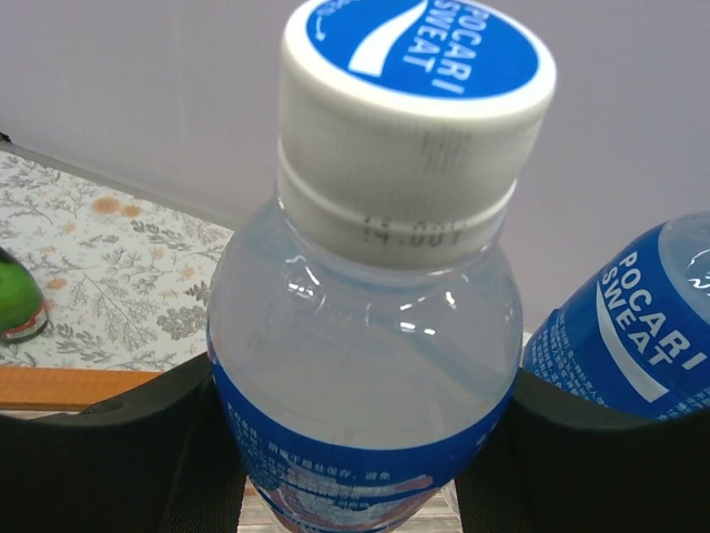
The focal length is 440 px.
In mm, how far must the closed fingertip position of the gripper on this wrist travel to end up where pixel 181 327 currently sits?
485

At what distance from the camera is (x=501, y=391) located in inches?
3.23

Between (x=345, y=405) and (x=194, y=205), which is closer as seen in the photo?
(x=345, y=405)

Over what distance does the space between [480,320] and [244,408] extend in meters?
0.043

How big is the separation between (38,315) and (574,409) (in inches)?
23.55

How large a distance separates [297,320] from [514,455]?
47 mm

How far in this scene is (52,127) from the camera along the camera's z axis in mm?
710

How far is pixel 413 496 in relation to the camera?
84 millimetres

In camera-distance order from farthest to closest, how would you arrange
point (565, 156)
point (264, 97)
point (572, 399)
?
point (264, 97) > point (565, 156) > point (572, 399)

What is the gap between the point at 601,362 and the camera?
125 millimetres

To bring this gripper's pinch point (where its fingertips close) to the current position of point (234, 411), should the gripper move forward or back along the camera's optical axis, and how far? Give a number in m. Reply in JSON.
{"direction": "back", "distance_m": 0.069}

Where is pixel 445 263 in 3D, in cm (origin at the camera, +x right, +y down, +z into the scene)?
(1.3, -0.1, 6.3)

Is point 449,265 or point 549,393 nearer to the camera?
point 449,265

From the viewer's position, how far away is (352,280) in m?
0.066

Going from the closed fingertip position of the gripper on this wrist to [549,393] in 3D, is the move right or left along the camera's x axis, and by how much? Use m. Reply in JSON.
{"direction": "right", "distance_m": 0.039}

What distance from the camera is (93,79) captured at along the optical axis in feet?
2.055

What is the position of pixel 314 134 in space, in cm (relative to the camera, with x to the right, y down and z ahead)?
(-0.5, -1.6, 5.2)

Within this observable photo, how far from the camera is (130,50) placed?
0.581 meters

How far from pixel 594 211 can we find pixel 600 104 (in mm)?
140

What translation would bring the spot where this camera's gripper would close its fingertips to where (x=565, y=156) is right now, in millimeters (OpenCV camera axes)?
(251, -156, 367)

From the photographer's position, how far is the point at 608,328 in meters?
0.123

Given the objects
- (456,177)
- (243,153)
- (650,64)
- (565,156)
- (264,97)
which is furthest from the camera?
(243,153)

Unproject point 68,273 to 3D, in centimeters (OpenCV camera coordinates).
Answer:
(-39.4, 0.3, 59.3)

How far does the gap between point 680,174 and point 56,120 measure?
0.893 metres

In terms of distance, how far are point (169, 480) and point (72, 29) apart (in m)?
0.716

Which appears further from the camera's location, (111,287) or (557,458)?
(111,287)

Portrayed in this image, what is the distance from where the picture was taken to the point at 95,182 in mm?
717
